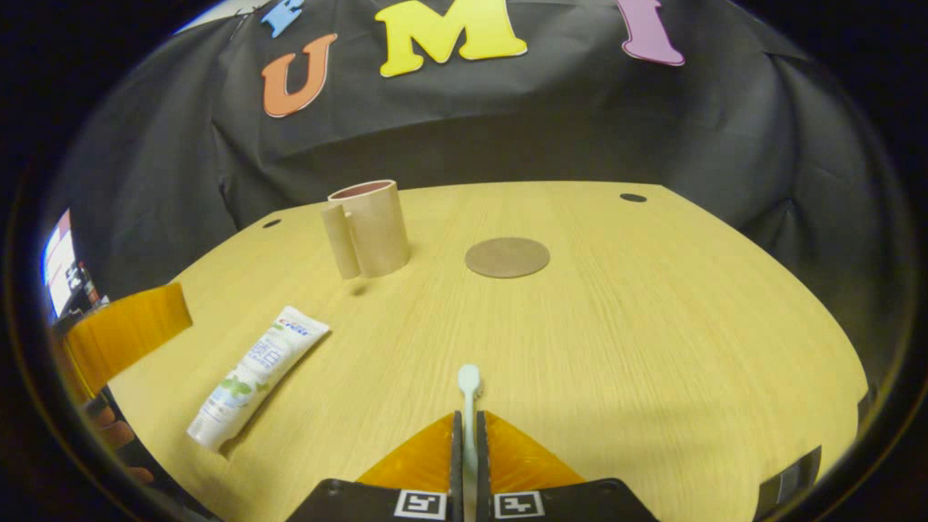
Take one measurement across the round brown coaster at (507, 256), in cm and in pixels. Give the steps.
Actual span ≈ 8.9 cm
Edge pixels: (465, 257), (549, 257)
Span in the image = 549 − 465 = 84 px
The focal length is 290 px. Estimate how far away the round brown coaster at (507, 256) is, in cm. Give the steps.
Depth = focal length × actual span / span in the image = 290 × 8.9 / 84 = 30.7 cm
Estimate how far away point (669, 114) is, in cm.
43.7
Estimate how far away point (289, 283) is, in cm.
30.7
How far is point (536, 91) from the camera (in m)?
0.49
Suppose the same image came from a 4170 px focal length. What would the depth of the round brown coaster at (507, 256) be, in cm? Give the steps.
Depth = focal length × actual span / span in the image = 4170 × 8.9 / 84 = 441.8 cm
